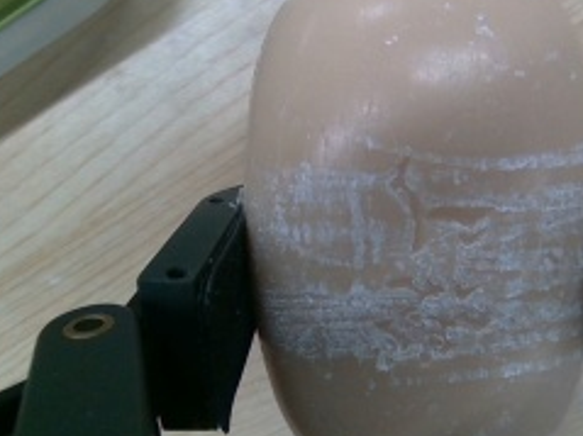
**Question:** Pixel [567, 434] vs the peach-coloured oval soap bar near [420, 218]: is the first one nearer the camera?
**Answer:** nope

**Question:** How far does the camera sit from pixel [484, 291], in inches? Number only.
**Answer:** 2.6

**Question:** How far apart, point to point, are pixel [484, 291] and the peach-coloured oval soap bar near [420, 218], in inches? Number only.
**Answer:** 0.5

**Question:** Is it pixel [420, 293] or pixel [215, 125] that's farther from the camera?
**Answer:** pixel [215, 125]

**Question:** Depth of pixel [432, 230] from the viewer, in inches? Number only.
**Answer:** 2.5

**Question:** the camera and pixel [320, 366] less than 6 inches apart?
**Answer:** yep

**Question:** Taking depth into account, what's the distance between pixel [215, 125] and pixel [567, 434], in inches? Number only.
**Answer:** 5.0

